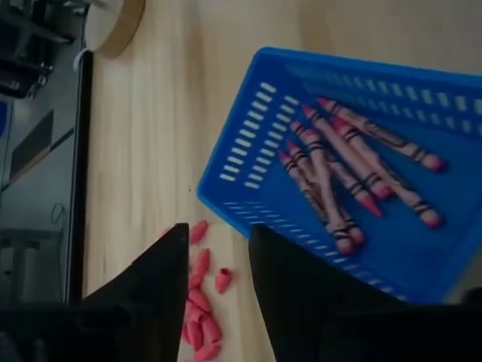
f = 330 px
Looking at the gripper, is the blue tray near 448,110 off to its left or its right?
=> right
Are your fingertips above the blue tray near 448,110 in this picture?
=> no
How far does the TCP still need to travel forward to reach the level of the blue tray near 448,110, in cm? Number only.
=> 6.1
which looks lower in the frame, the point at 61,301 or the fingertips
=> the point at 61,301
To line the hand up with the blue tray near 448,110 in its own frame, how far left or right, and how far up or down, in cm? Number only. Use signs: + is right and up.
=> 11.1, 3.6
